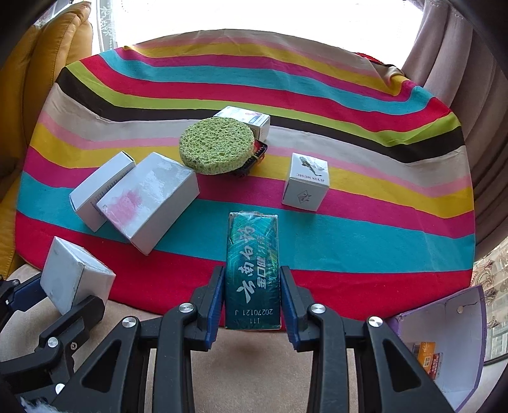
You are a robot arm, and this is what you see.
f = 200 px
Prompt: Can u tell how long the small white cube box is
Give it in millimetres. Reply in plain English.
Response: It's about 56 mm long.

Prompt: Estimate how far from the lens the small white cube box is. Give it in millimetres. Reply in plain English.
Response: The small white cube box sits about 172 mm away.

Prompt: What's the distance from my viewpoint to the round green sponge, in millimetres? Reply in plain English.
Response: 179 mm.

